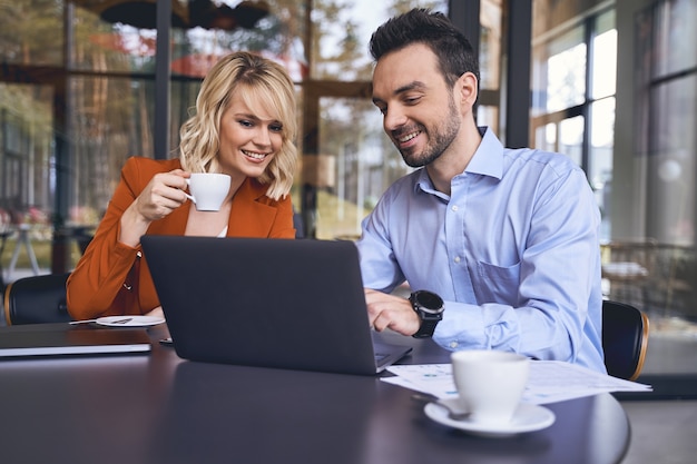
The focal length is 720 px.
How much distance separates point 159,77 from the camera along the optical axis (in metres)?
3.13

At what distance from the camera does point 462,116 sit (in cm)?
174

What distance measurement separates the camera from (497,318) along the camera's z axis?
51.2 inches

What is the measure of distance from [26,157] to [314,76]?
313cm

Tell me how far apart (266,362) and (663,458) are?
7.80 feet

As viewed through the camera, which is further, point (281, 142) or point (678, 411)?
point (678, 411)

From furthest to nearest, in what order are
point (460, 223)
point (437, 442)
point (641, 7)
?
point (641, 7), point (460, 223), point (437, 442)

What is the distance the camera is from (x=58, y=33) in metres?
7.62

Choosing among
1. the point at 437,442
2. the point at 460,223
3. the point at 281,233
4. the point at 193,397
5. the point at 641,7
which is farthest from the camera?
the point at 641,7

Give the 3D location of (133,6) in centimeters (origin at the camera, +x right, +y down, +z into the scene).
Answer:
(-205, -215, 682)

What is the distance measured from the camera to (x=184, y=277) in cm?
108

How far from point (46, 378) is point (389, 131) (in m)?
0.97

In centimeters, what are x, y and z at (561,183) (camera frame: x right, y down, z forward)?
(46, -11, 154)

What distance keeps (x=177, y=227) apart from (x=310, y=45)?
6.14 m

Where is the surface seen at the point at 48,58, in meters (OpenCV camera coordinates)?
(-3.21, -1.86, 7.68)

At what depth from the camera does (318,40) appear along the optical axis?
779 centimetres

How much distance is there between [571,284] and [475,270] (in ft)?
0.98

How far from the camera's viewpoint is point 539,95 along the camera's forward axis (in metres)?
4.45

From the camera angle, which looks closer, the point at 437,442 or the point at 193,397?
the point at 437,442

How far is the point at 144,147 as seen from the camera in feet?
25.3

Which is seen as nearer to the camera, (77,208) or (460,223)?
(460,223)

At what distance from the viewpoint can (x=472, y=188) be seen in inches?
66.2

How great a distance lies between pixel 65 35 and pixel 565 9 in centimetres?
525
